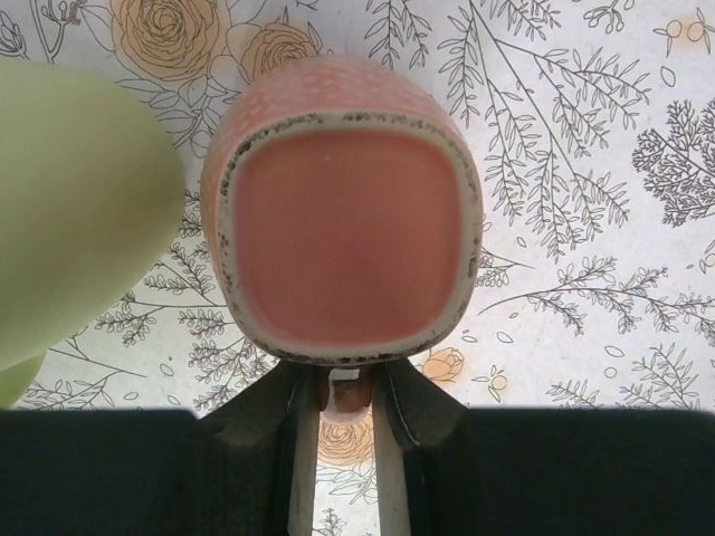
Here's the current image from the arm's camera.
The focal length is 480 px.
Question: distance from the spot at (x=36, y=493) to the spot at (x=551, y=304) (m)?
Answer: Straight line: 0.212 metres.

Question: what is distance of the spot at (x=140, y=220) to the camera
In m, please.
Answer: 0.139 metres from the camera.

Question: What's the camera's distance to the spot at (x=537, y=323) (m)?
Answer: The depth is 0.216 metres.

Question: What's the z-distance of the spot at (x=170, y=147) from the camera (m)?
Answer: It's roughly 0.172 metres from the lens.

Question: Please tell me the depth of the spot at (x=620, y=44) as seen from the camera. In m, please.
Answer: Its depth is about 0.182 metres.

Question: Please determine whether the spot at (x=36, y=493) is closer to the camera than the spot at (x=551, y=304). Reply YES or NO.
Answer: YES

